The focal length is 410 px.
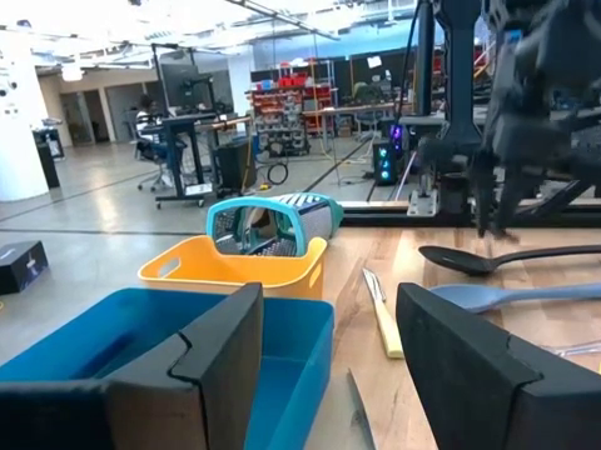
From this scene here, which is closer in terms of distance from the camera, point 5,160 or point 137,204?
point 137,204

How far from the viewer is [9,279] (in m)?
2.496

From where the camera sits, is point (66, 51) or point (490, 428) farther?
point (66, 51)

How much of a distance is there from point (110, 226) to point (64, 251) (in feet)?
1.342

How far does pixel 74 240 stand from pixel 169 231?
841 millimetres

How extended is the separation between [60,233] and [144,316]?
3.525 m

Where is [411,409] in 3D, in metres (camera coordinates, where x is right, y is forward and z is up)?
(0.080, 0.293, -0.134)

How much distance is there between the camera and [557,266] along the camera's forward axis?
1.436 feet

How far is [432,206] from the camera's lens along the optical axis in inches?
25.12

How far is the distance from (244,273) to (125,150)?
5476 millimetres

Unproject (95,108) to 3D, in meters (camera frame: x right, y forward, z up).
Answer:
(-2.578, 5.052, 1.472)

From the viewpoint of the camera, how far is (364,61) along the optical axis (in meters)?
4.403

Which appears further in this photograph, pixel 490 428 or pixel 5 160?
pixel 5 160

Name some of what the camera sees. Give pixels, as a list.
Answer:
- teal tray (128, 350)

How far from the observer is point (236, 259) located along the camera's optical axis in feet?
1.735

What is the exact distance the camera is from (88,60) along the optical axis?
4733 mm

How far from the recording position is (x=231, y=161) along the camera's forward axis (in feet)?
11.925

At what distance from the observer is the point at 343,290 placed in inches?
17.93
